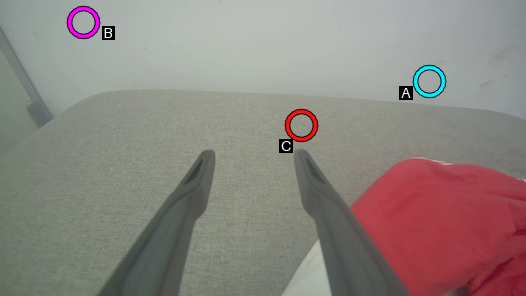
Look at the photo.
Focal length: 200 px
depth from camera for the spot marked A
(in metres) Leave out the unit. 0.602
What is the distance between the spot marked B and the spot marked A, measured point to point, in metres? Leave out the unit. 1.004
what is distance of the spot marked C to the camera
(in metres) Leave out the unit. 0.334
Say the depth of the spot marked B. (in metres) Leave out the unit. 0.494
